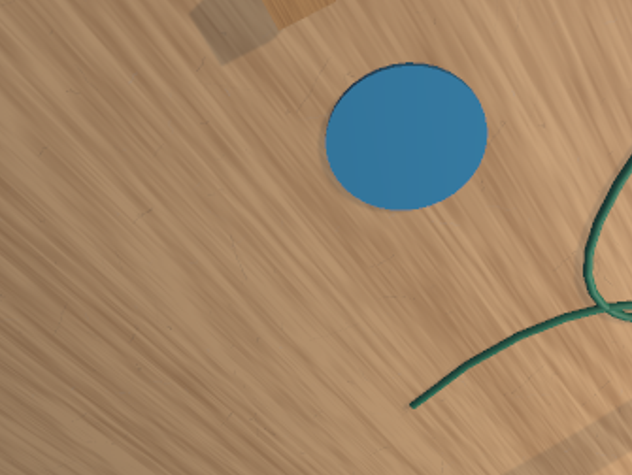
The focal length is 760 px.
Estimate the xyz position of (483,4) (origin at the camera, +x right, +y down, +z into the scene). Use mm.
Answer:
(83, -115, 387)

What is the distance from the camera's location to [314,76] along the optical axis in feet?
1.35

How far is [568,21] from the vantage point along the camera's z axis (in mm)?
391

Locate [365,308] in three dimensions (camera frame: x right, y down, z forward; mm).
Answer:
(33, 48, 506)

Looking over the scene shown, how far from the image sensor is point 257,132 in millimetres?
431

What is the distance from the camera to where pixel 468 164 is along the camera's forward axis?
1.428 feet

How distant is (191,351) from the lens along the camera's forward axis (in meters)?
0.53

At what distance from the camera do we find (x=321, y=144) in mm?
434

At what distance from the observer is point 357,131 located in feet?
1.39

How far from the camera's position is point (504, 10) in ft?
1.27

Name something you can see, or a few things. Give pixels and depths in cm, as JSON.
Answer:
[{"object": "coaster", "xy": [406, 136], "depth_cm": 42.6}]
